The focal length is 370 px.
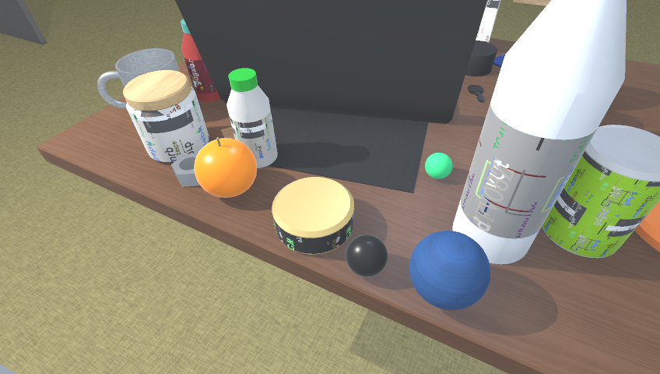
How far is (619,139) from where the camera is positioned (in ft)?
1.051

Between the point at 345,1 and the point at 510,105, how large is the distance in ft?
0.745

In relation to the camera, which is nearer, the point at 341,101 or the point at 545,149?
the point at 545,149

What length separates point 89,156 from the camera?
503 millimetres

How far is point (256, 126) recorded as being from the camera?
433 millimetres

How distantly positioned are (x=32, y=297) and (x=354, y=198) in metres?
1.337

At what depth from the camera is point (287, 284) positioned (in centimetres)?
123.9

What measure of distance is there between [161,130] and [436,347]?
3.176ft

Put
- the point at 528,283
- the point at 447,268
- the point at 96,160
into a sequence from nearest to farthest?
1. the point at 447,268
2. the point at 528,283
3. the point at 96,160

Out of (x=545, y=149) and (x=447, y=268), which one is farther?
(x=447, y=268)

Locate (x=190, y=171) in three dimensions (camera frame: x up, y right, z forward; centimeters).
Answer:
(1.9, -16.7, 44.4)

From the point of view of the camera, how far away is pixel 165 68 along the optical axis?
1.664 feet

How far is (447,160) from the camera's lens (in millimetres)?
432

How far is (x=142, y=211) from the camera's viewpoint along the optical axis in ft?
4.911

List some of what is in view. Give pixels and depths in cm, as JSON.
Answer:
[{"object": "can", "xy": [314, 215], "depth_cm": 36.8}, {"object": "ball", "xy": [450, 270], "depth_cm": 28.9}, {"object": "key", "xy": [476, 91], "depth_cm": 58.9}]

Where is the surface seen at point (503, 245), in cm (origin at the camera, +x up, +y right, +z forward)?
(-5.4, 16.0, 34.3)

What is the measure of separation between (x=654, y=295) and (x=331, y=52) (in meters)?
0.414

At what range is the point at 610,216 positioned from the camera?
0.322 metres
